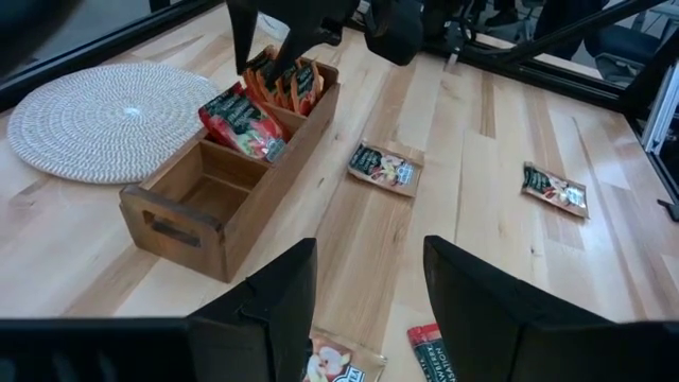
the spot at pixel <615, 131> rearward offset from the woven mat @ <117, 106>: 20.4 centimeters
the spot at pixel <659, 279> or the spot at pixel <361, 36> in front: The spot at pixel <659, 279>
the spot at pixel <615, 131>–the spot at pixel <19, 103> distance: 79.4 centimeters
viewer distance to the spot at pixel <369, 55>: 57.6 centimeters
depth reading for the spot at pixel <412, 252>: 30.5 centimeters
